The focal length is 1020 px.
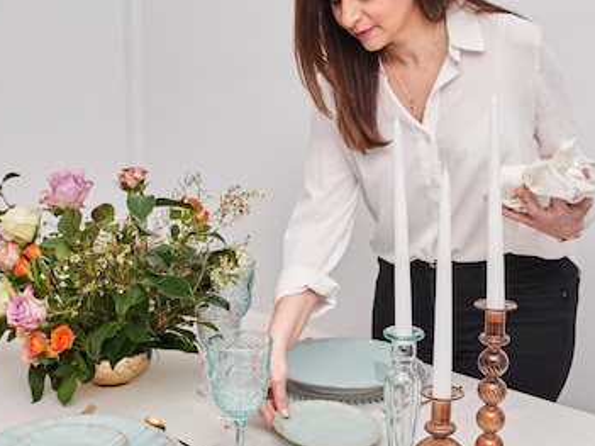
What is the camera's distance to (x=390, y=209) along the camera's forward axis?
6.31 ft

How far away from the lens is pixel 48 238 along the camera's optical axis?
1605mm

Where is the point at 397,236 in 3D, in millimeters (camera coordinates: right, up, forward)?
(113, -15, 1164)

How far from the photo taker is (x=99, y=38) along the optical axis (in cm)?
388

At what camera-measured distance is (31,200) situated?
12.5 ft

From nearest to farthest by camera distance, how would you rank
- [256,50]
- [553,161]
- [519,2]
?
[553,161] < [519,2] < [256,50]

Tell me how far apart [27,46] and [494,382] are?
2.83 meters

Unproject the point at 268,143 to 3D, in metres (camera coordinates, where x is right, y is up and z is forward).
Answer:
(-0.10, 0.27, 3.49)

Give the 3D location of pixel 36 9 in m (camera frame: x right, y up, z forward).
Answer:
(-0.94, 0.77, 3.67)

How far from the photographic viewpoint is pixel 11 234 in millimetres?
1575

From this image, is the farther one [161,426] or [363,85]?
[363,85]

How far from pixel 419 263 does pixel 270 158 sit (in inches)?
60.0

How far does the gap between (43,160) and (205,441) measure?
8.23ft

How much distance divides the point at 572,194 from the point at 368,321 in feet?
6.14

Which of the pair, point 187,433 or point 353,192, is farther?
point 353,192

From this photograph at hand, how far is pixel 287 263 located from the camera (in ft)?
5.74

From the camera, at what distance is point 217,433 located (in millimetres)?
1469

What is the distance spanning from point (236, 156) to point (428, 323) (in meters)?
1.70

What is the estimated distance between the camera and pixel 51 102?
375 centimetres

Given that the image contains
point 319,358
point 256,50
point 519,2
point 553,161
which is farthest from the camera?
point 256,50

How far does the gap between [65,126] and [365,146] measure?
2204 mm

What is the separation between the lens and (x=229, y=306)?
1.64 meters

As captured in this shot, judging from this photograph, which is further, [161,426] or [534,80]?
[534,80]
